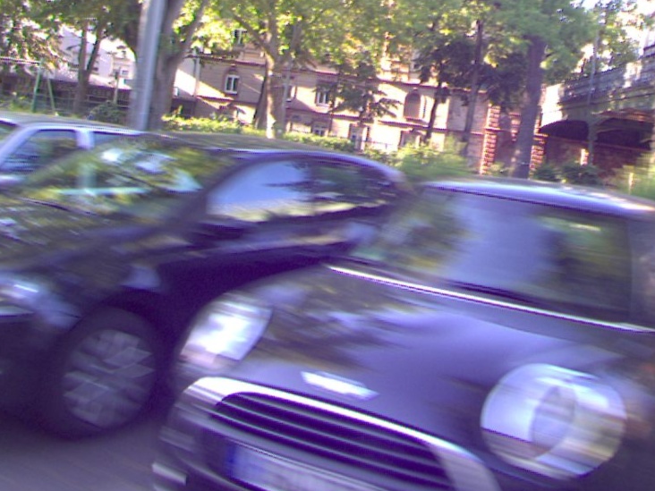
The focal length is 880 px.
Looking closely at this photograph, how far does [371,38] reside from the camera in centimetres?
4253

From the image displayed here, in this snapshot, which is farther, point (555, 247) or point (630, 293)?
point (555, 247)

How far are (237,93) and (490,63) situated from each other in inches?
1043

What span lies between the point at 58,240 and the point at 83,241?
13 cm

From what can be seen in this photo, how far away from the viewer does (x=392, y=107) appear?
51.2m

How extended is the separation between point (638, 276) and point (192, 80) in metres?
67.0

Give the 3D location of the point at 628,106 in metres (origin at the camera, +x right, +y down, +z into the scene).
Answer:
(15.14, -6.64, 42.49)

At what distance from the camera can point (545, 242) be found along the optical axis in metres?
5.48

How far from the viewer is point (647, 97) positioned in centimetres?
3990

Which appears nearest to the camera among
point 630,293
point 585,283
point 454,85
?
point 630,293

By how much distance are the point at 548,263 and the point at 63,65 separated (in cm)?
7127

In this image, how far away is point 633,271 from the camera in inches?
144

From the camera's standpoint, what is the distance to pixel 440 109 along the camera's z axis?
62.5 metres

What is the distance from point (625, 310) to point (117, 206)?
2.78 metres

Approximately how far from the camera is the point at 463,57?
49060mm

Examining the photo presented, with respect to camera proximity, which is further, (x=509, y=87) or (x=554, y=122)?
(x=554, y=122)

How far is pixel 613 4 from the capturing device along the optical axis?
37209mm

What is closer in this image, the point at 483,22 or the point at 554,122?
the point at 483,22

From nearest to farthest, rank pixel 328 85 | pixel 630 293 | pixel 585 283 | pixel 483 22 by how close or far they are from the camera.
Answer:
pixel 630 293, pixel 585 283, pixel 483 22, pixel 328 85

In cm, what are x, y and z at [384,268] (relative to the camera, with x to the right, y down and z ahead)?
(25, 9, 386)

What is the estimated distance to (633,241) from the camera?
3.86 m

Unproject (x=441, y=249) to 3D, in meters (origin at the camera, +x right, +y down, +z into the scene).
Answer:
(0.65, 0.02, 4.96)

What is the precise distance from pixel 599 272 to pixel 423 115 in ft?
195
